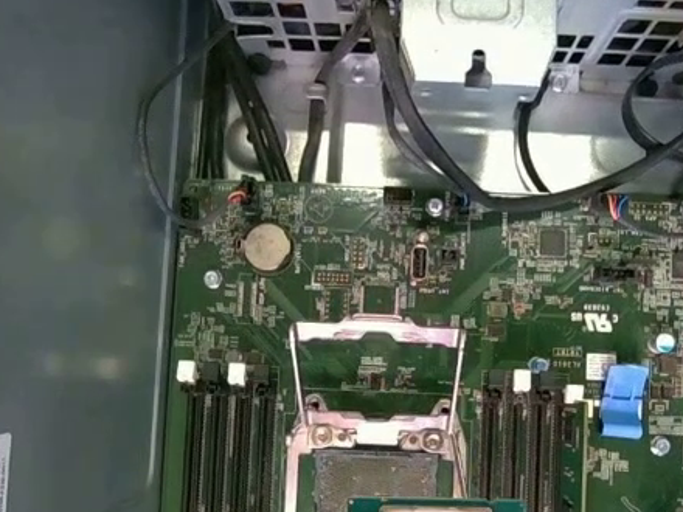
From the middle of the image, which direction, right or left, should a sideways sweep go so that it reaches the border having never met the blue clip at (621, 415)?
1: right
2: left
2
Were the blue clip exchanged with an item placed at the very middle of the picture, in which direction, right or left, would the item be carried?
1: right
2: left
1
